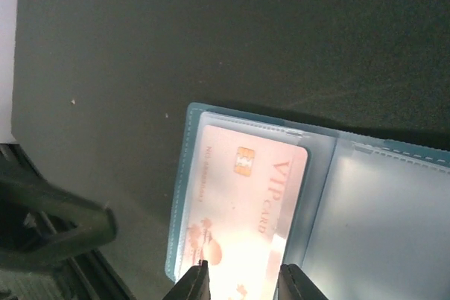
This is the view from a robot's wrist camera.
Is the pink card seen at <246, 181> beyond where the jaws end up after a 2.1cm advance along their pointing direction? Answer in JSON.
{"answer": true}

